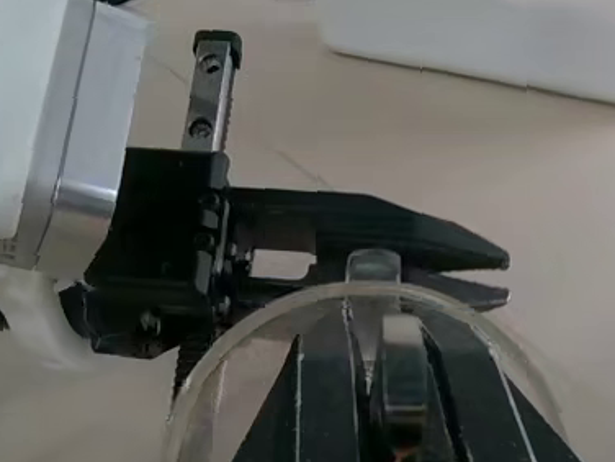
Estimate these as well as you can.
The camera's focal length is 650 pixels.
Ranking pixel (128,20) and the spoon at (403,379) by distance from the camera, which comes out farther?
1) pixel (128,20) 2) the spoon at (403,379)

1

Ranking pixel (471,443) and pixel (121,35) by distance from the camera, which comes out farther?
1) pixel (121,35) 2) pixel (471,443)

1

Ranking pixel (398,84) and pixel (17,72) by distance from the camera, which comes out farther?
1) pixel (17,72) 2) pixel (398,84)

2

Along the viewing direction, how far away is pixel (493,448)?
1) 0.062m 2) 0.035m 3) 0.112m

1

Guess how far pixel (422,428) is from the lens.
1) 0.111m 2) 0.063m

2

